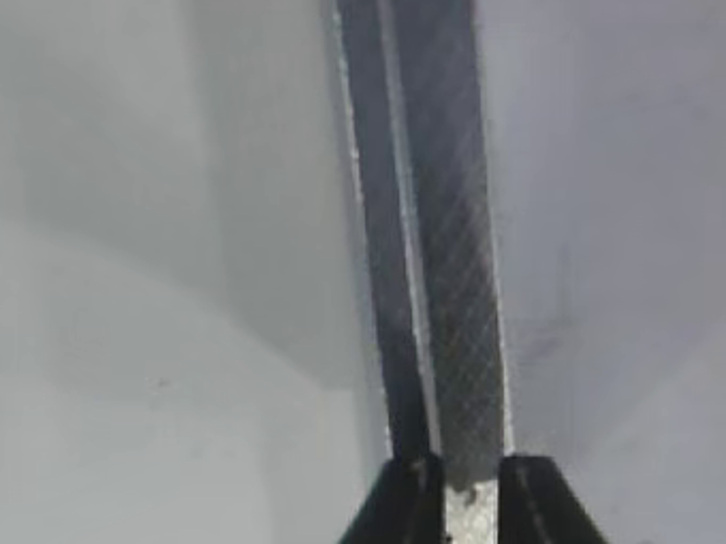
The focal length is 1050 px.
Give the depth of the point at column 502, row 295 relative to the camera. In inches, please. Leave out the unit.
4.9
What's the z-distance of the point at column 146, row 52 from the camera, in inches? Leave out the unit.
5.2
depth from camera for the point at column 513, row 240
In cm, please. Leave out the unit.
12.2
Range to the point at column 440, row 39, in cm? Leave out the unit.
11.1
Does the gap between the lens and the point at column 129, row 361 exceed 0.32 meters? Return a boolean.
false
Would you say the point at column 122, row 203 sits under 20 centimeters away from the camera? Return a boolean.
true
